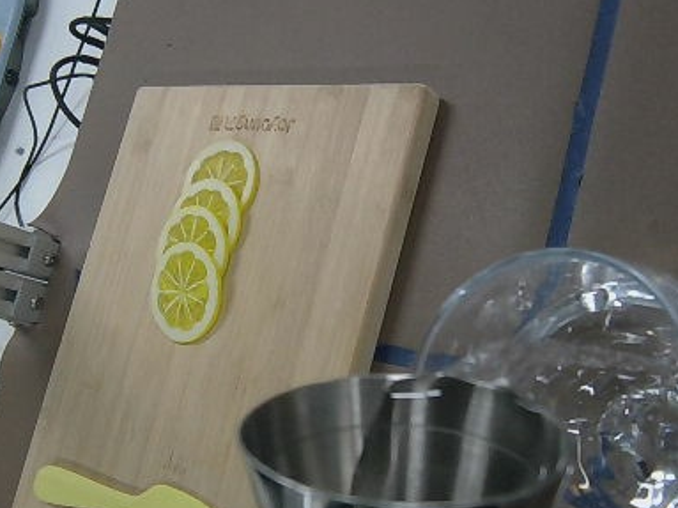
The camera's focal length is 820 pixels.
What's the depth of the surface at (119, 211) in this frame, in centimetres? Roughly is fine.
56 cm
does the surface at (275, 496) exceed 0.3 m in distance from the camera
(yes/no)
no
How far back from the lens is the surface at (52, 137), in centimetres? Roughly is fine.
84 cm
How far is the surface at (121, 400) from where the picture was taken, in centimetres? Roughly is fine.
51 cm
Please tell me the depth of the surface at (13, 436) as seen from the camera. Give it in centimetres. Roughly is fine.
58 cm
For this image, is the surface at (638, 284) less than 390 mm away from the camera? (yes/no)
yes
